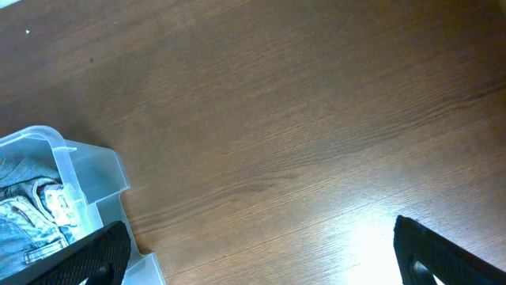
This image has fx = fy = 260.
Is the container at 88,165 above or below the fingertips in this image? In the image, the container at 88,165 is above the fingertips.
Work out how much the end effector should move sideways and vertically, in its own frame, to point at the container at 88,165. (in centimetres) Move 19.0 cm to the left and 7.7 cm down.
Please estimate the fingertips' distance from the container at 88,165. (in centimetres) I'd put it at 27.6 cm.
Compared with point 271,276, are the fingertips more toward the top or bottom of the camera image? The fingertips are nearer the top of the camera image than point 271,276.
